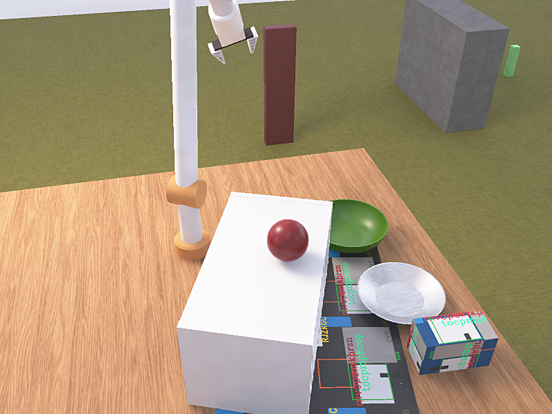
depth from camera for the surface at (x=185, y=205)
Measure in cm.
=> 107.6
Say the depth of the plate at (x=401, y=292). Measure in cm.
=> 106.4
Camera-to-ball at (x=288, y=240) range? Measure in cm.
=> 83.2
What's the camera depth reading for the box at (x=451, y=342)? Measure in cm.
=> 88.2
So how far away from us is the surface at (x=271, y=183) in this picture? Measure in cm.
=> 137.6
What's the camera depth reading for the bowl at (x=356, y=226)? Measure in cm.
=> 122.7
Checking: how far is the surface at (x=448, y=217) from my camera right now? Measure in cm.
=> 247.6
